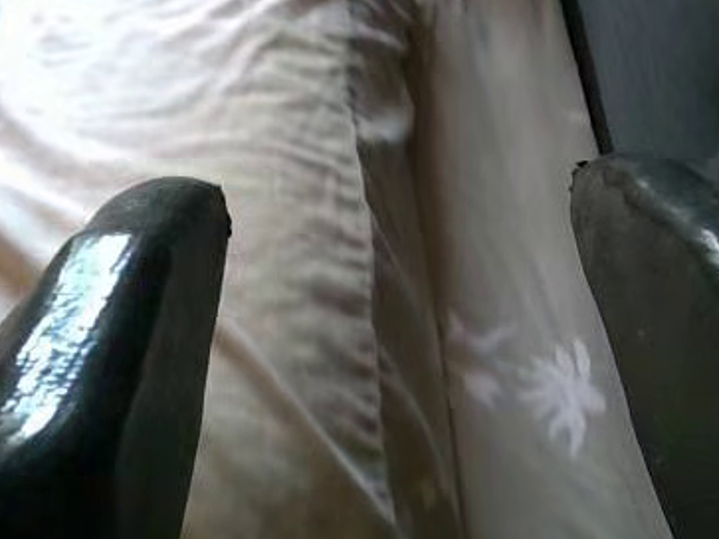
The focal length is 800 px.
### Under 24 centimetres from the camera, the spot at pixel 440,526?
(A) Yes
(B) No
B

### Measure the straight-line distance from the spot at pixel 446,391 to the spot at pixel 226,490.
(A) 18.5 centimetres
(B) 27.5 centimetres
A

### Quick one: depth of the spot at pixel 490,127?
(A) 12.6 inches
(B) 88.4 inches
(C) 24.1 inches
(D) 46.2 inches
C

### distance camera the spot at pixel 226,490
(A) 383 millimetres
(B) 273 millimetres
B

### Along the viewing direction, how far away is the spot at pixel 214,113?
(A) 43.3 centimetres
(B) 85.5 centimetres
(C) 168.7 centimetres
A

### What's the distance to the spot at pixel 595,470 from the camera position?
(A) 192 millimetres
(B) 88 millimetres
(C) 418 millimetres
C

